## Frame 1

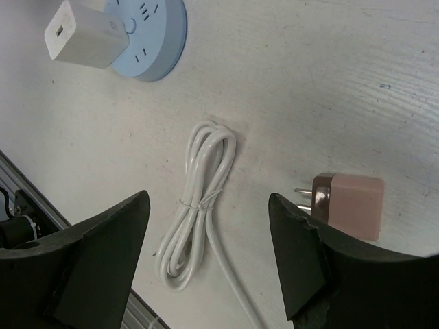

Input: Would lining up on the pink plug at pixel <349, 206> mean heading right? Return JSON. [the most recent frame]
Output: {"value": true}
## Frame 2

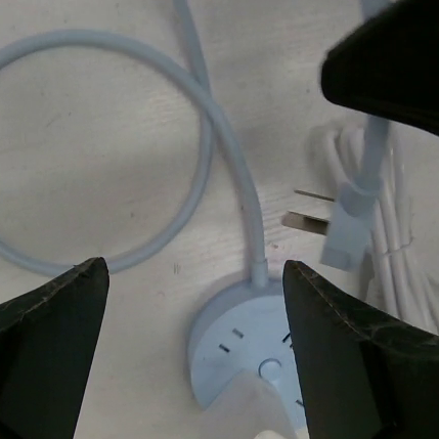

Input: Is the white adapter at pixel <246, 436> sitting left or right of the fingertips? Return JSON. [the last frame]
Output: {"value": "right"}
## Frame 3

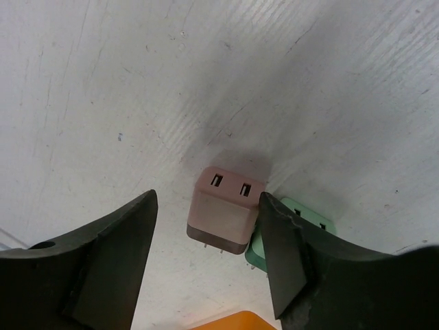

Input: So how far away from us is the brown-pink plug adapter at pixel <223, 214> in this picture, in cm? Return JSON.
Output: {"value_cm": 15.6}
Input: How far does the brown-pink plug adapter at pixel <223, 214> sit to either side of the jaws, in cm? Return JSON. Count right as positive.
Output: {"right_cm": 0.8}
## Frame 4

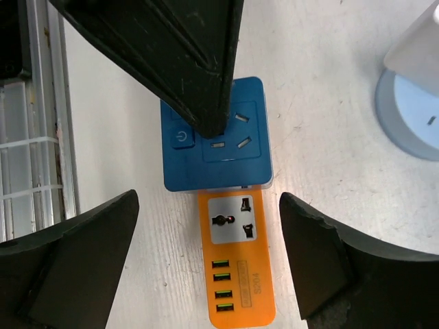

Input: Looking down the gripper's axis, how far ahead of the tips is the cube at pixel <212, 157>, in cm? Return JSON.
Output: {"value_cm": 1.4}
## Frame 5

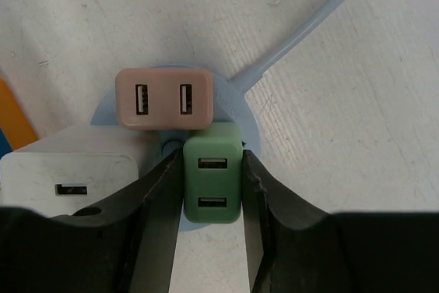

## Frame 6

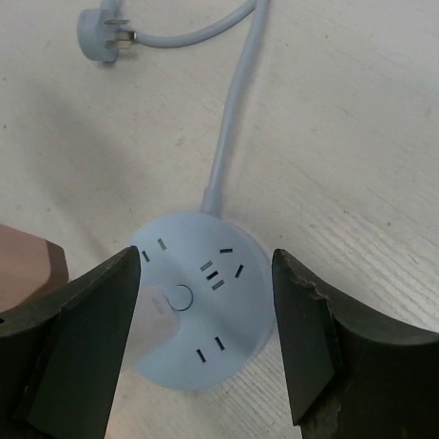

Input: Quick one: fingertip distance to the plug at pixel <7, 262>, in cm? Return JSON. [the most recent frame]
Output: {"value_cm": 8.5}
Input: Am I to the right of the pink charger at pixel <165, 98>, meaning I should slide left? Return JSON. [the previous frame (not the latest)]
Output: {"value": true}
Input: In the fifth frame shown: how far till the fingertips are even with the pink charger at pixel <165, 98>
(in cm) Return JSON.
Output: {"value_cm": 0.8}
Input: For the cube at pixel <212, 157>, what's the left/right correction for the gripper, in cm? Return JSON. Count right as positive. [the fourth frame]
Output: {"right_cm": 0.3}
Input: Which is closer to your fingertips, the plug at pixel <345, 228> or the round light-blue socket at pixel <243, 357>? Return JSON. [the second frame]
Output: {"value": "plug"}
